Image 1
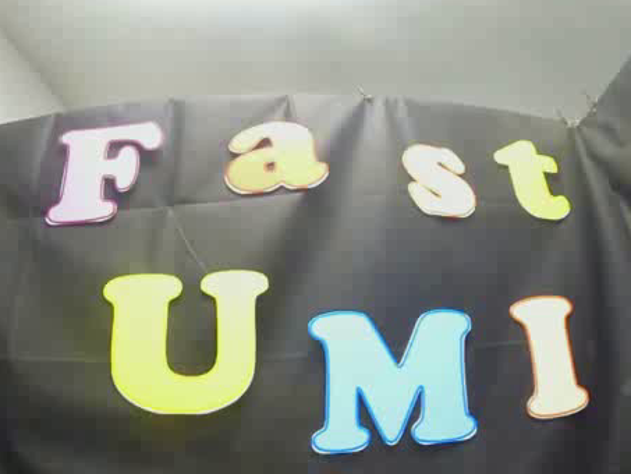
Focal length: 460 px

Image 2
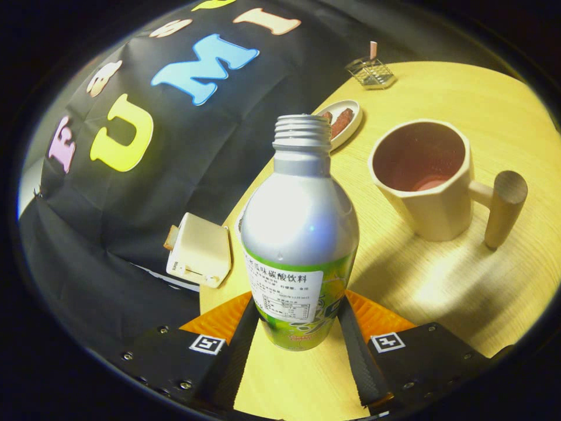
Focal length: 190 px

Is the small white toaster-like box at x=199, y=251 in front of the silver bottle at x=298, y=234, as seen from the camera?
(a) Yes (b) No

(b)

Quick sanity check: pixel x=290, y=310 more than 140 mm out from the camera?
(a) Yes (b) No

(b)

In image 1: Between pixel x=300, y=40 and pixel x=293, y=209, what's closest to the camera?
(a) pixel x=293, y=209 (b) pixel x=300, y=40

(a)

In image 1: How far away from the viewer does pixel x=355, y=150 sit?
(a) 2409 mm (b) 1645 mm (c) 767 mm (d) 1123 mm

(d)

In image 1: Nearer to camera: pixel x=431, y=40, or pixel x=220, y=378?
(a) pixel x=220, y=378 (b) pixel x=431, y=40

(a)

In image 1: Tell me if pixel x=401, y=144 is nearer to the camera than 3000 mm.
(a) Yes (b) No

(a)

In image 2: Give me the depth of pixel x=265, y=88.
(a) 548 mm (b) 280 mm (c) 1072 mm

(a)

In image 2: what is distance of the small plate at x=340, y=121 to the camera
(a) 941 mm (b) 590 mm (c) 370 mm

(c)

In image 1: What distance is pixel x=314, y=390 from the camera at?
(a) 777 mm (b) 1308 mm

(a)

